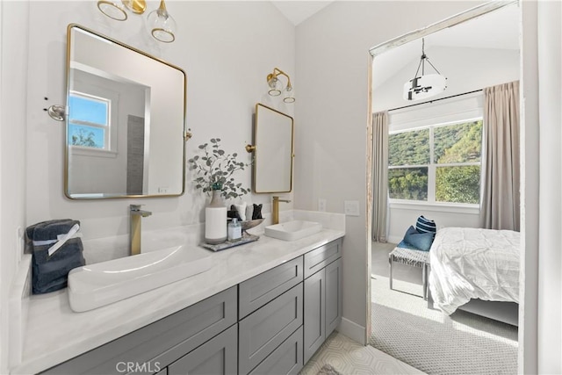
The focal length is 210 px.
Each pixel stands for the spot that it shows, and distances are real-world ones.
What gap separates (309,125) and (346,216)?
3.02 feet

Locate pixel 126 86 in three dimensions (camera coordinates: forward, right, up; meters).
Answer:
(1.05, -0.77, 0.51)

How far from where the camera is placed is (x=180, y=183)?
1.25 meters

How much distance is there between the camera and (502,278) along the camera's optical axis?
172cm

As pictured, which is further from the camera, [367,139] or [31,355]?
[367,139]

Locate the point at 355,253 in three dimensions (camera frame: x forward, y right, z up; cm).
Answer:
(172, 61, -54)

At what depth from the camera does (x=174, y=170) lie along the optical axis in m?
1.22

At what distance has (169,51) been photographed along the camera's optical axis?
4.00 feet

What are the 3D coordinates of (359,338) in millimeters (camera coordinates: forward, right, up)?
(1674, 629, -1209)

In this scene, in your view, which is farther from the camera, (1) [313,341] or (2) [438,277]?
(2) [438,277]

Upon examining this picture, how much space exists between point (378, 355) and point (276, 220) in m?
1.25

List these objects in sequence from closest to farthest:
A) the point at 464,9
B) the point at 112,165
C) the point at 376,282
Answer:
the point at 112,165
the point at 464,9
the point at 376,282

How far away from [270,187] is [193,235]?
761mm

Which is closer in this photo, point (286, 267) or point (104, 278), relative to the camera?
point (104, 278)

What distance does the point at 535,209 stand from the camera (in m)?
0.59

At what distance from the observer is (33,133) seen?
82 cm

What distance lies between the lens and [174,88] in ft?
4.00

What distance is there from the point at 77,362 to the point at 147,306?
180 millimetres

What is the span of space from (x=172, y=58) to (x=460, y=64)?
3.90 m

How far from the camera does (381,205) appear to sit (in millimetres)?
3752

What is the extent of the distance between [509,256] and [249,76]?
263 cm

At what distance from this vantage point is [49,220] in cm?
83

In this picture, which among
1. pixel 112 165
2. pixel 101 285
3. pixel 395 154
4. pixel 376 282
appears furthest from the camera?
pixel 395 154
